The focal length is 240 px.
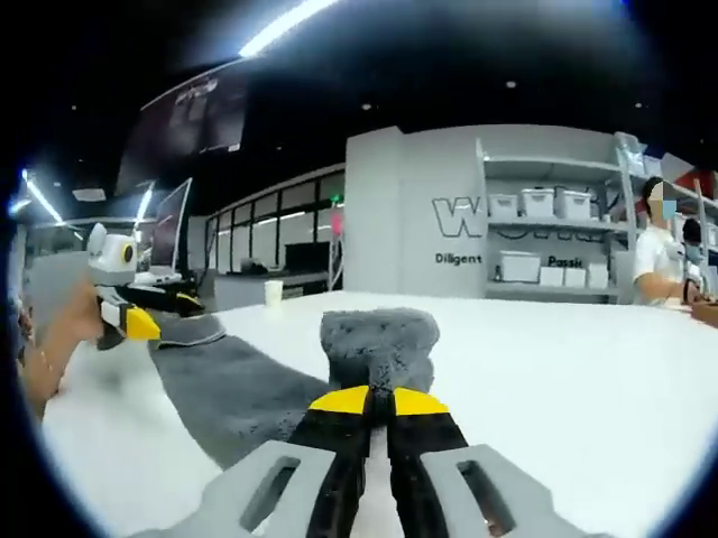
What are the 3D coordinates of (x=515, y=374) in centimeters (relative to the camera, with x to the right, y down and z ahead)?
(19.9, 13.3, 26.9)

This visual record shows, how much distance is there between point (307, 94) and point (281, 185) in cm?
255.9

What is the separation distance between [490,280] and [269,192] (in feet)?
14.375

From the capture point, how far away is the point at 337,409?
0.084 metres

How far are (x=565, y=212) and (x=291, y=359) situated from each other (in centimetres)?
217.0

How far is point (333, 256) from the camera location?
2.821 m

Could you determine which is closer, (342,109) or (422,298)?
(422,298)

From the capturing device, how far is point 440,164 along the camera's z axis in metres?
2.496

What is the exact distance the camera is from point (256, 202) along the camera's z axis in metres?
4.590

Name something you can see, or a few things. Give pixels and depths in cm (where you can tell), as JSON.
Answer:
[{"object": "towel", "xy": [377, 343]}, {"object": "paper cup", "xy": [272, 294], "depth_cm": 75.9}]

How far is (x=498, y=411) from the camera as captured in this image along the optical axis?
196 mm

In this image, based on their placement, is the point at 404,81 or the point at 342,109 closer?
the point at 404,81

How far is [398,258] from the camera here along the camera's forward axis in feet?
8.758

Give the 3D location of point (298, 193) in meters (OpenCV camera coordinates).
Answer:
(-1.343, -1.580, 4.024)

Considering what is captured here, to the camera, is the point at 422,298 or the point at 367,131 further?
the point at 367,131

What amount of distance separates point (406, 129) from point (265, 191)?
327.1 cm

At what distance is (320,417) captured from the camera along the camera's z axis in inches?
3.04

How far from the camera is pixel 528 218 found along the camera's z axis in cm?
158.7
